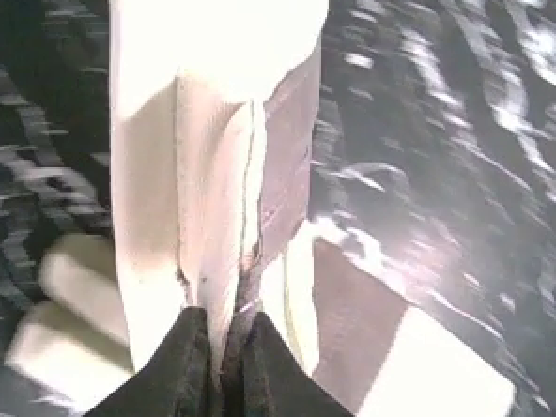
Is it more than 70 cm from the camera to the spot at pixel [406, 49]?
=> No.
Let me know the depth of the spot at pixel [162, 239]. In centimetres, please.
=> Maybe 16.2 cm.
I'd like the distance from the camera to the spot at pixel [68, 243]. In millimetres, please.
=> About 332 mm from the camera.
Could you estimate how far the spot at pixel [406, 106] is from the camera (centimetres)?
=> 40.7 cm.
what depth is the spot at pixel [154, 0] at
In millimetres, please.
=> Approximately 155 mm.
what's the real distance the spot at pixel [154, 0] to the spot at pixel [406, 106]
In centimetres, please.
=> It comes to 27.0 cm.
